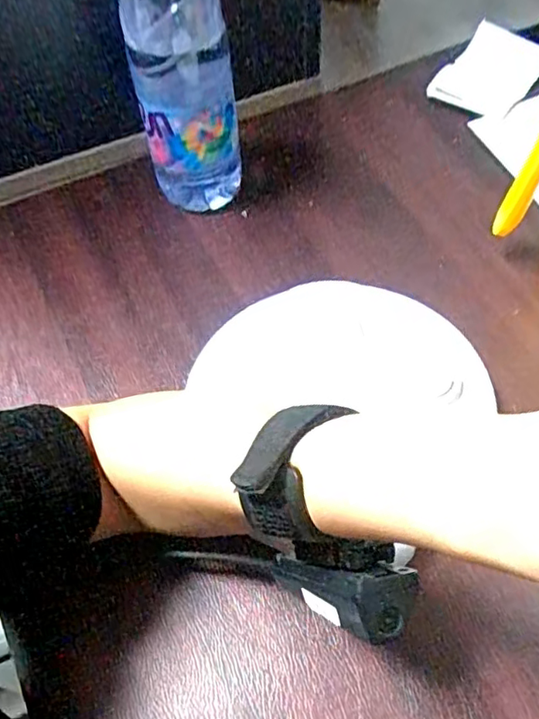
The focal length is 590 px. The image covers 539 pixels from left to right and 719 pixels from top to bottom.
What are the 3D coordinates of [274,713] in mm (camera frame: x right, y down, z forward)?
(3, 197, 284)

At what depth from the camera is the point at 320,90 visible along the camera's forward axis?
0.64m

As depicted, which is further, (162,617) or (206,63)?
(206,63)

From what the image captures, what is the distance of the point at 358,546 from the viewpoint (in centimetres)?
22.7

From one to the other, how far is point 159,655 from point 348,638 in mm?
110

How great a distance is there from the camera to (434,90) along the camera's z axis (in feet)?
2.09

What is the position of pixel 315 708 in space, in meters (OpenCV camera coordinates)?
(0.026, 0.195, 0.285)

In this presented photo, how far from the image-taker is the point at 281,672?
0.30 meters

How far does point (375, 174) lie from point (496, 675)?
1.403 ft

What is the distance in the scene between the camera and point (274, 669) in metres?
0.30

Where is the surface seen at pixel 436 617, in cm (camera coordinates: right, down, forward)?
(9.9, 15.4, 31.6)

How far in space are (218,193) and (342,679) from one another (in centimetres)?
40.6

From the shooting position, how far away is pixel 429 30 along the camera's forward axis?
0.80 m

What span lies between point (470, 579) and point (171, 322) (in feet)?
0.97

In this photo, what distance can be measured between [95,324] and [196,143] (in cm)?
15.3

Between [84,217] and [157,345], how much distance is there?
0.16 m

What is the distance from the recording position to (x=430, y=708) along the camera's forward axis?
0.28 meters

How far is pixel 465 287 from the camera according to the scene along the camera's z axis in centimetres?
49.7

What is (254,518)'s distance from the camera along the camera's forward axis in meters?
0.23
